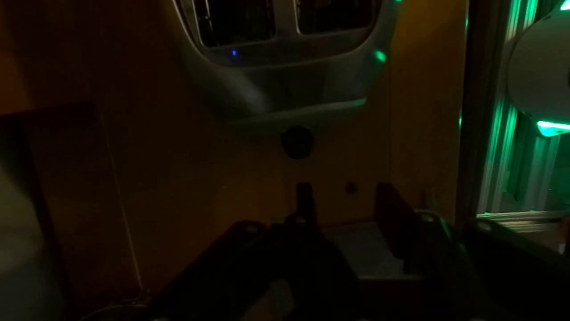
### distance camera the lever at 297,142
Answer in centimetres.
20.8 cm.

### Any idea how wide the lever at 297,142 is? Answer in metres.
0.021 m or so.

